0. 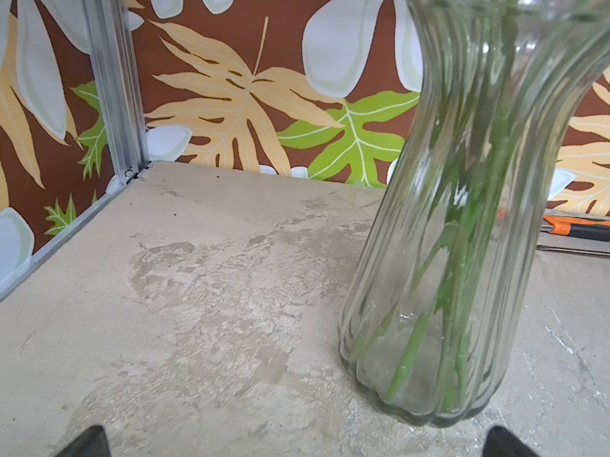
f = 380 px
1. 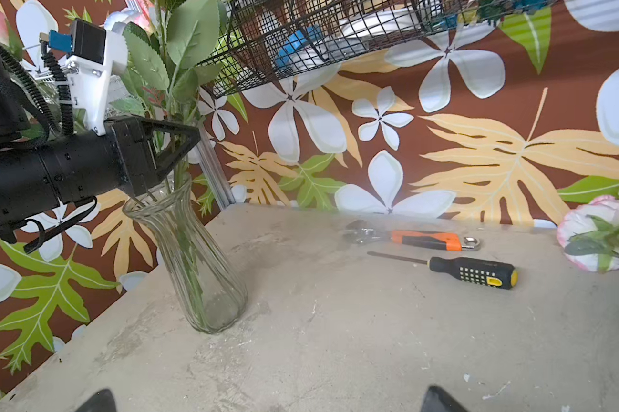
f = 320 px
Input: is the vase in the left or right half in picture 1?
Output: Left
